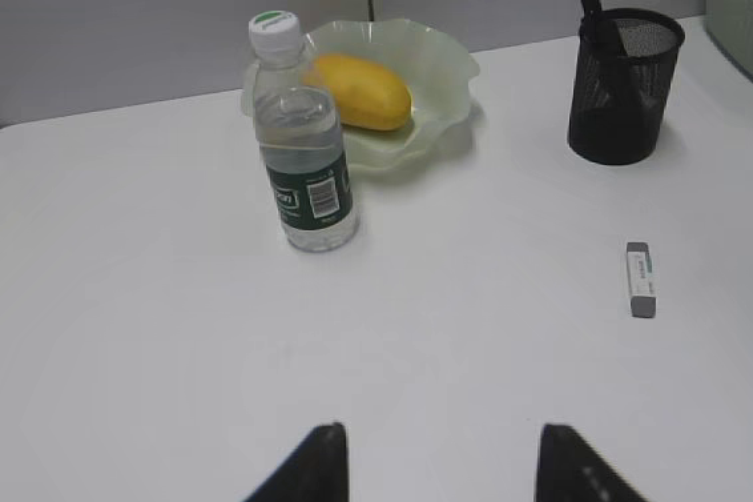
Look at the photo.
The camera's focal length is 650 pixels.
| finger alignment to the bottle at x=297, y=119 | Left: 87 millimetres and up: 28 millimetres. |
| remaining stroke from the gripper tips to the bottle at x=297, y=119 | 332 millimetres. |
